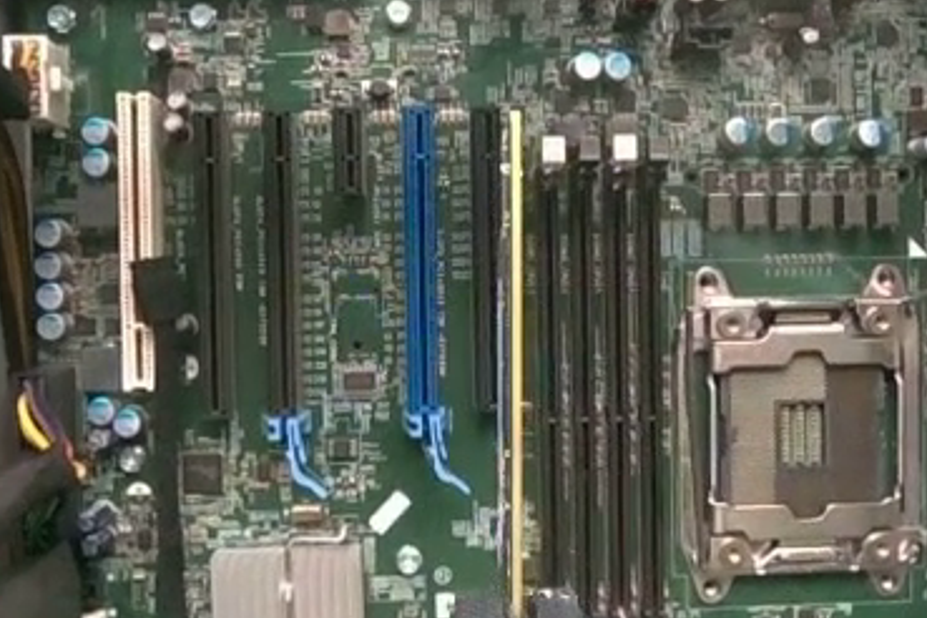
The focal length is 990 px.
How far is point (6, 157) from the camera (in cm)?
27.1
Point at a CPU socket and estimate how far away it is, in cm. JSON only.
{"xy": [797, 388], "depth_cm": 30.1}
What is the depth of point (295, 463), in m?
0.283
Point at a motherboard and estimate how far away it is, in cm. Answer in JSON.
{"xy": [541, 267], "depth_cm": 29.8}
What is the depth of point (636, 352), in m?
0.300
